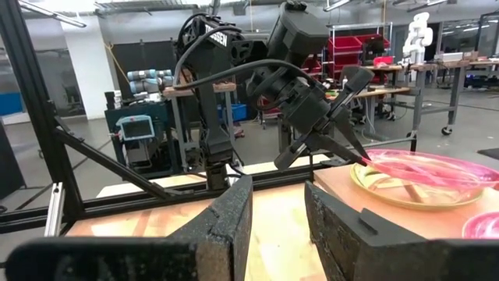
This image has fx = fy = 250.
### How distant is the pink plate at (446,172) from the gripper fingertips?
35.5 centimeters.

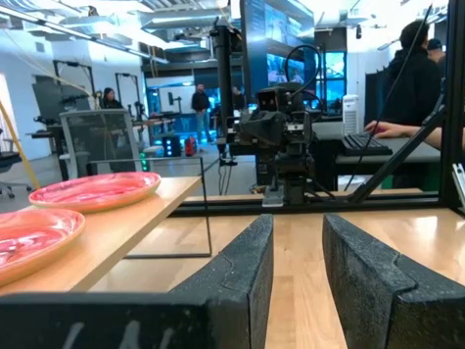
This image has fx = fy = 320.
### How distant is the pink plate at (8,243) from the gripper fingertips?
31.9 centimeters.

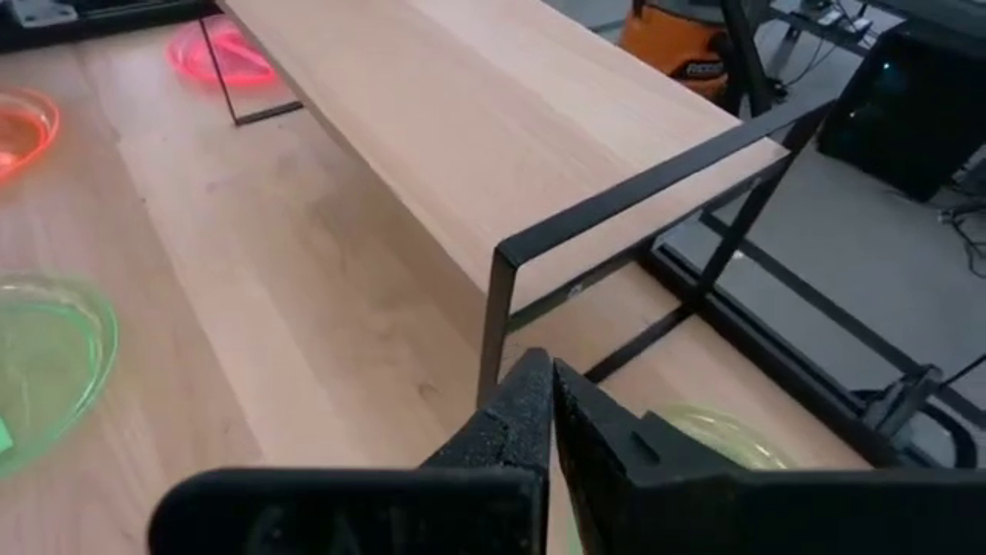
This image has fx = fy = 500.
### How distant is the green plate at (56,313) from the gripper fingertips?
36.2 centimeters.

